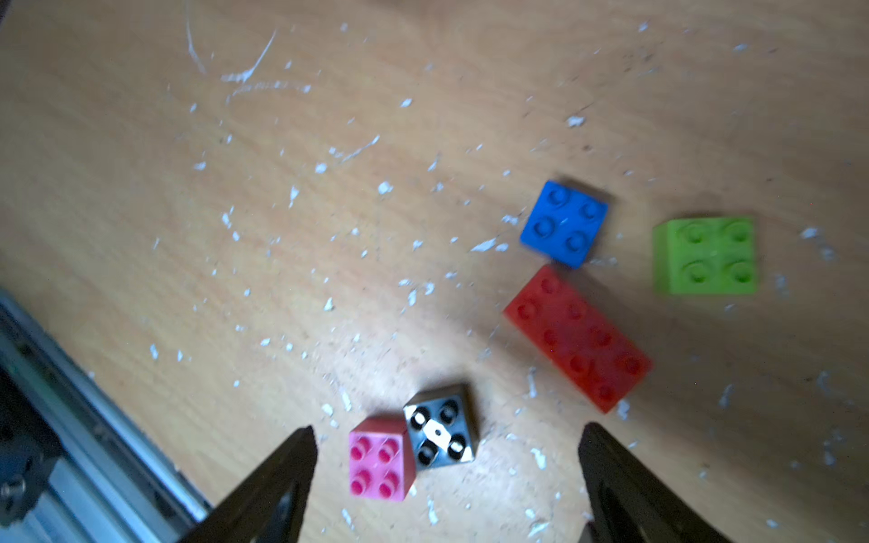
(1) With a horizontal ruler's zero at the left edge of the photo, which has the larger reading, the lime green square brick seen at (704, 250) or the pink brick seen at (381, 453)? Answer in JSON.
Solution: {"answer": "the lime green square brick"}
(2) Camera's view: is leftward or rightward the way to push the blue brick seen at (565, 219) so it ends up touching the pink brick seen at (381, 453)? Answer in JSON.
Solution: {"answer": "leftward"}
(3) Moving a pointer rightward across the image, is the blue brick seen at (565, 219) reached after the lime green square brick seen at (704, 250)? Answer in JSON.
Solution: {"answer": "no"}
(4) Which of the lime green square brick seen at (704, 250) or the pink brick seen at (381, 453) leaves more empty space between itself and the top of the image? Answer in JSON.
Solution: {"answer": "the pink brick"}
